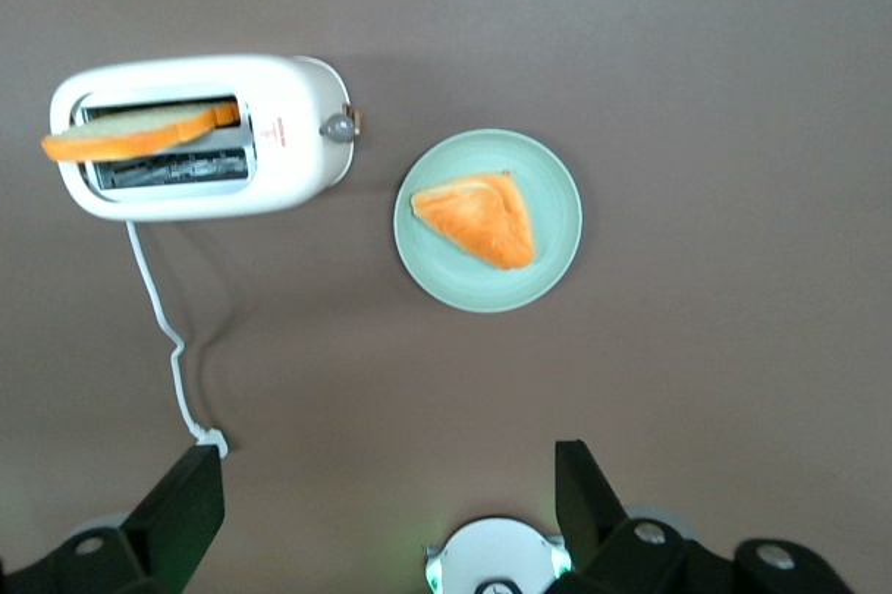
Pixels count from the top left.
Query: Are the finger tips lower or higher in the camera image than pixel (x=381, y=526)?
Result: Higher.
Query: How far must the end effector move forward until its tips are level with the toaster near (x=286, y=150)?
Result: Approximately 12.1 inches.
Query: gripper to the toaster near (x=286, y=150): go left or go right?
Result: Left.
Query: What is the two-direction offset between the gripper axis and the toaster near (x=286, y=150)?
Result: Left 4.1 inches, then up 3.5 inches.
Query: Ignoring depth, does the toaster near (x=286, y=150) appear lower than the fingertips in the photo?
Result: No.
